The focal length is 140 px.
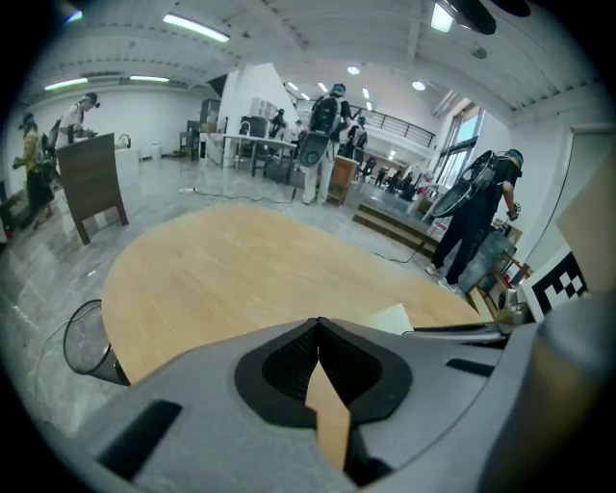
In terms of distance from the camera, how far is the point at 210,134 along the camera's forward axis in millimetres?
2445

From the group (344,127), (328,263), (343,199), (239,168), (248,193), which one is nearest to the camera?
(328,263)

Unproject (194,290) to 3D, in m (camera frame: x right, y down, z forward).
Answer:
(-0.179, 0.066, 0.179)

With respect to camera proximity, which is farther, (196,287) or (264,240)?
(264,240)

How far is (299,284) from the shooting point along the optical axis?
25.1 centimetres

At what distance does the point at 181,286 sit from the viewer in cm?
17.3

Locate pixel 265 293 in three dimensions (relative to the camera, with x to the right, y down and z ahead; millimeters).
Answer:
(-77, 74, 217)

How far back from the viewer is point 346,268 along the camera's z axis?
0.321 meters

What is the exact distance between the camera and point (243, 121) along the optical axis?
2.466m

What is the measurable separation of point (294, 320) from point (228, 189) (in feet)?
7.084

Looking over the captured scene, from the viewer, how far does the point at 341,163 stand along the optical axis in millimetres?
1997

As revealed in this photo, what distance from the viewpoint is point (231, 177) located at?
2289 mm

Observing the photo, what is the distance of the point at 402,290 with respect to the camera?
0.305 m

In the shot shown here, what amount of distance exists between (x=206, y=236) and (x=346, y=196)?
2500 millimetres

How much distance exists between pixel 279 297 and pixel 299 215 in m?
1.490

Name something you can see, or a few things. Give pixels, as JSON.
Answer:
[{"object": "paper", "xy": [391, 317]}]

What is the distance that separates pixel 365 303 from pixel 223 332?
0.230m
